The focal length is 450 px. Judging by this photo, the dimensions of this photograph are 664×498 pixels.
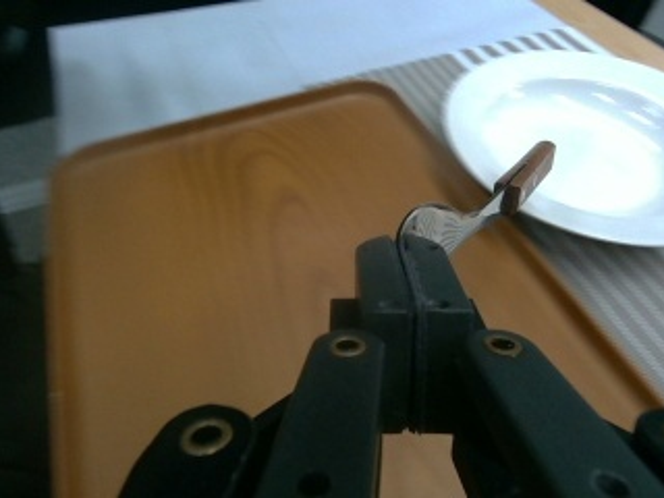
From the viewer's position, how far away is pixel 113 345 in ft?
0.81

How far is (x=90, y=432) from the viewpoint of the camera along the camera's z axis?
0.22 metres

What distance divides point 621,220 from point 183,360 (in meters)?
0.27

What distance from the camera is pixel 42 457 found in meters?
0.21

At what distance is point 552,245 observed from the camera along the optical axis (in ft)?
0.91

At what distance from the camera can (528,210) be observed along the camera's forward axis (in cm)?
26.8

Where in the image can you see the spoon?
(490,208)

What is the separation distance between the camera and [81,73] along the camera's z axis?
415 mm

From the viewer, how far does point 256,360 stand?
0.780 feet

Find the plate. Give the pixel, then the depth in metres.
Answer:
[631,146], 0.330 metres

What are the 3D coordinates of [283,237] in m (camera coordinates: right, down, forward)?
(-0.030, -0.007, 0.288)

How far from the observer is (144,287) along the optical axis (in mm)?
269

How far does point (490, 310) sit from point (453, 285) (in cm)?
17.4

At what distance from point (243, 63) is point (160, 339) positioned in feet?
0.93

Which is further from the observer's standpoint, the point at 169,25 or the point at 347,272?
the point at 169,25

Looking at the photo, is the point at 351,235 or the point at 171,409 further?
the point at 351,235

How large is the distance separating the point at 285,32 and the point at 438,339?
1.469ft

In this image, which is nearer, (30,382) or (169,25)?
(30,382)

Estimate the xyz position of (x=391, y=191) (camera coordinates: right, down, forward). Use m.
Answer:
(0.041, -0.039, 0.310)

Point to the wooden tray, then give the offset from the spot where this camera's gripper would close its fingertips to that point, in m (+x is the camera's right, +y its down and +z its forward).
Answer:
(208, 258), offset (-0.090, -0.001, 0.168)
